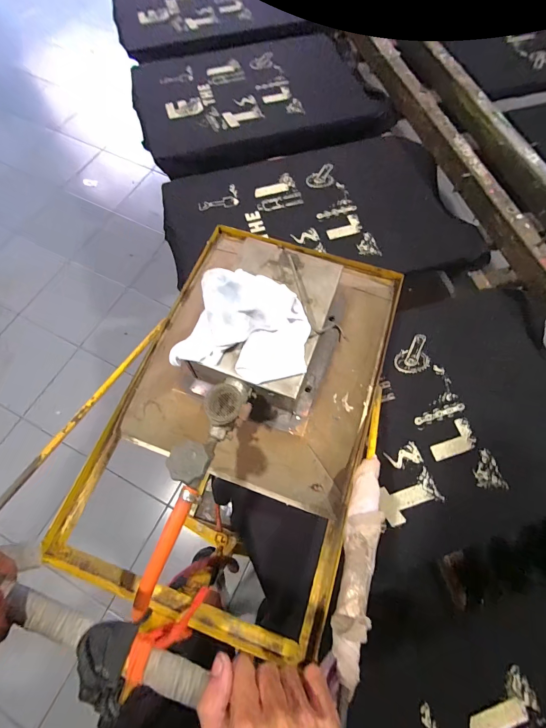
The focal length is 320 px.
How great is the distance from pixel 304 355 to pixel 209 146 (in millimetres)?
677

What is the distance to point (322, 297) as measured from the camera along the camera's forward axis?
1.408 feet

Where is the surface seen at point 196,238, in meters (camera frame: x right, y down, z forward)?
(-0.161, -0.263, 0.673)

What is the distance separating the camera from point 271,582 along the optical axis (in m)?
0.467

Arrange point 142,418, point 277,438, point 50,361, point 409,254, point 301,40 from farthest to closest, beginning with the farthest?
point 50,361, point 301,40, point 409,254, point 142,418, point 277,438

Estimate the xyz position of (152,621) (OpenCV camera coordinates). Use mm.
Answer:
(-136, 289, 360)

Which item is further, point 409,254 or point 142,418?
point 409,254

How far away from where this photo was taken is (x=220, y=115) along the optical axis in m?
0.817

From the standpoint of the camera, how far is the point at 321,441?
444 millimetres

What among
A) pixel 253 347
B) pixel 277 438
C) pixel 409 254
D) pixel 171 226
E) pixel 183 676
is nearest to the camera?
pixel 183 676

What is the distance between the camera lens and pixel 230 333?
14.68 inches

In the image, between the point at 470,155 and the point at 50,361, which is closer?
the point at 470,155

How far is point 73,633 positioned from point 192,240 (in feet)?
2.055

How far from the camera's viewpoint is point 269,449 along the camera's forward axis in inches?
17.35

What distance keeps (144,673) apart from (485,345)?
2.651 ft

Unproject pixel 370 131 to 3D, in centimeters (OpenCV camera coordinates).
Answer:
(25.3, -60.4, 83.5)

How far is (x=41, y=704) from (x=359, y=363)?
4.968ft

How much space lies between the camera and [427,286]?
0.800 m

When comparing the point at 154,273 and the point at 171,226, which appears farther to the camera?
the point at 154,273

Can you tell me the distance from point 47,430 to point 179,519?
142.7cm

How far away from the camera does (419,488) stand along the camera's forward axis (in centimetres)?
51.5

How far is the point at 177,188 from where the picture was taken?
0.725m

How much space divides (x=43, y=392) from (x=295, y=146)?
1425 millimetres
